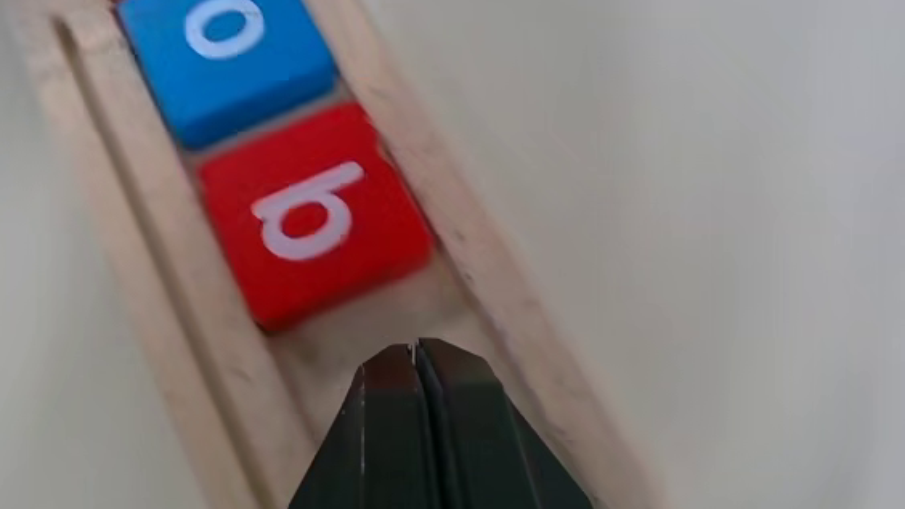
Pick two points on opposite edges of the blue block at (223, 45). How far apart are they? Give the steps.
Real size: about 3.1 cm
Endpoints: (148, 79), (305, 10)
Size in pixels = sqrt((305 - 148)^2 + (79 - 10)^2) = 171 px
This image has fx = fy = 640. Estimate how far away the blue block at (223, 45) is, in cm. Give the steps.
Distance = focal length * real size / size in pixels = 640 * 3.1 / 171 = 11.6 cm
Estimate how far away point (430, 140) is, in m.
0.112
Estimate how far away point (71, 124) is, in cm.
11.0
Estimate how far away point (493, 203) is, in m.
0.117
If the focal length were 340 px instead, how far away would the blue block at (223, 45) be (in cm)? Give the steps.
Distance = focal length * real size / size in pixels = 340 * 3.1 / 171 = 6.2 cm
